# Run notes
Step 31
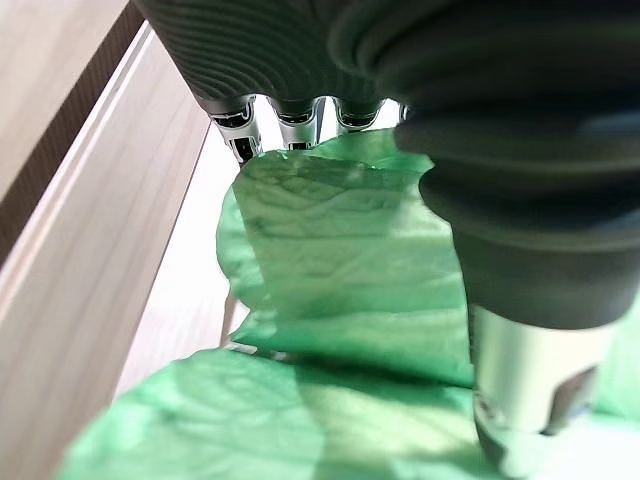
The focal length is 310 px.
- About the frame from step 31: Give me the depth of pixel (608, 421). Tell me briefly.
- 0.095 m.
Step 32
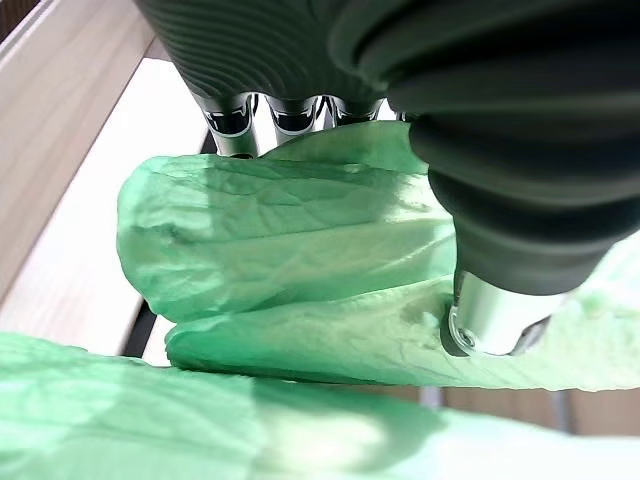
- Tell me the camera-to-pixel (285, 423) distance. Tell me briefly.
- It's about 0.096 m away.
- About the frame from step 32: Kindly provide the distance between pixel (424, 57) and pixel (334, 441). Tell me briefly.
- The distance is about 0.094 m.
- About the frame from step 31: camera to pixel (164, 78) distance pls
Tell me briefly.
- Maybe 0.136 m.
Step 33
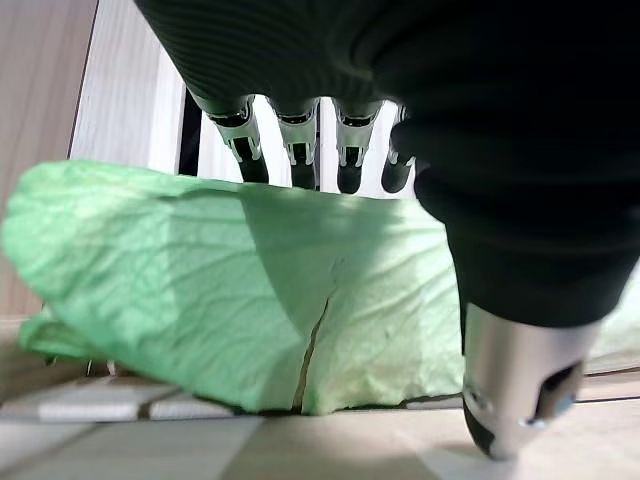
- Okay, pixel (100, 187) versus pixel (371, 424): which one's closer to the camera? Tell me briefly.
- Going with pixel (371, 424).
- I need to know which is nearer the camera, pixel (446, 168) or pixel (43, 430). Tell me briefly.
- It looks like pixel (446, 168) is nearer.
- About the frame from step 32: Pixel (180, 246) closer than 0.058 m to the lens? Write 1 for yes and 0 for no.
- 0
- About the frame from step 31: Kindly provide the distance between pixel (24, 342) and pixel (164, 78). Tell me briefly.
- approx 0.113 m
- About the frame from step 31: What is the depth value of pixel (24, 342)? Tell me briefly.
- That's 0.091 m.
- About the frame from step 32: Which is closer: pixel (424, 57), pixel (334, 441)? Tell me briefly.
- Pixel (424, 57) is nearer the lens.
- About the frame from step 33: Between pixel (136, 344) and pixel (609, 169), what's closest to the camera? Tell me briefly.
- Closer: pixel (609, 169)
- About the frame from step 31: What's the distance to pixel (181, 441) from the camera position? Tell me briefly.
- 0.087 m, roughly.
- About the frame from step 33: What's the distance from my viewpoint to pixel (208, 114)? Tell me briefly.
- Close to 0.110 m.
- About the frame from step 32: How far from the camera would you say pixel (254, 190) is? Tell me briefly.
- The depth is 0.111 m.
